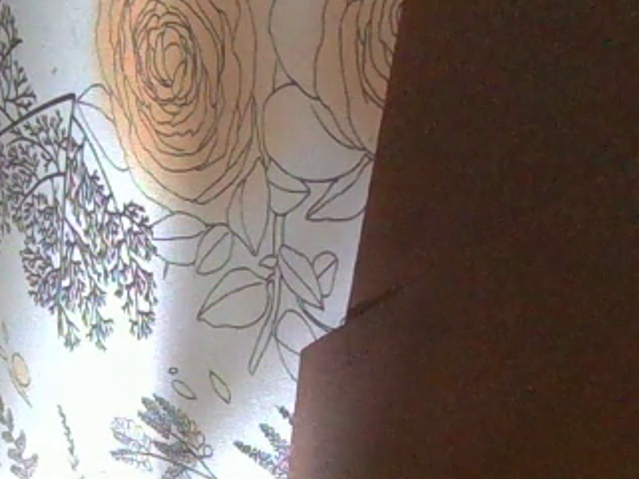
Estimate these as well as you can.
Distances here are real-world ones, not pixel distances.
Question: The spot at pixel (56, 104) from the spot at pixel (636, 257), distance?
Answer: 0.102 m

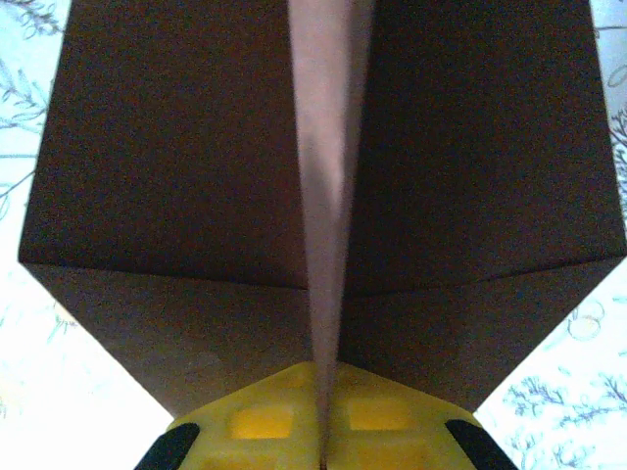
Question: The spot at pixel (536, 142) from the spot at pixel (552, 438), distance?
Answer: 0.112 m

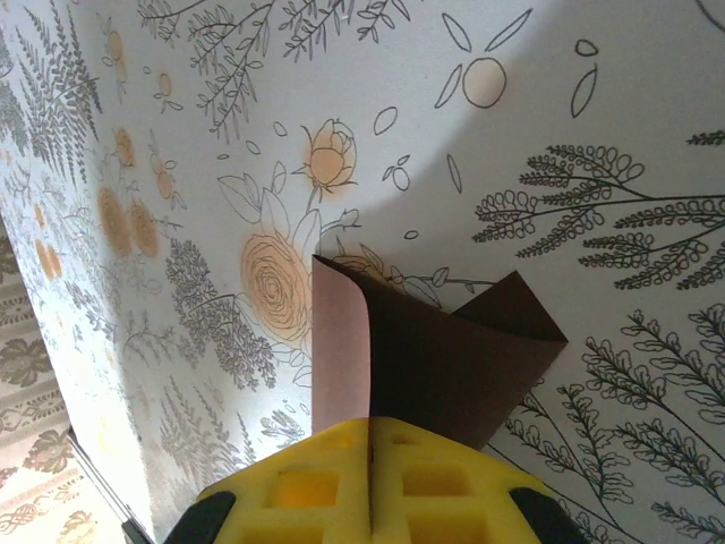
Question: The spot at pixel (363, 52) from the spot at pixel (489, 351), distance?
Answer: 0.074 m

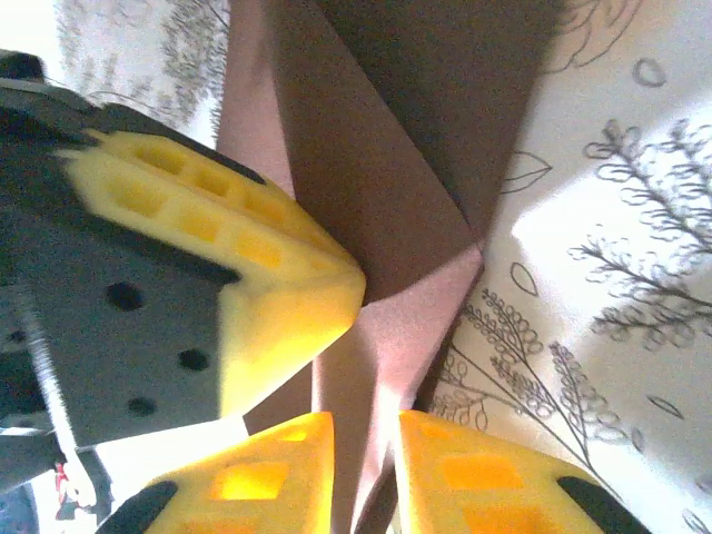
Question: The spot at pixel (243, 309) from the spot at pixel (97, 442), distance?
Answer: 0.047 m

